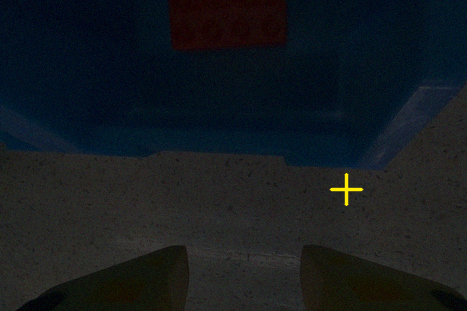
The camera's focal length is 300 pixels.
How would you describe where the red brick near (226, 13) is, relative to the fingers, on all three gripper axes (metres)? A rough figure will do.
0.01 m to the left; 0.07 m up; 0.11 m forward

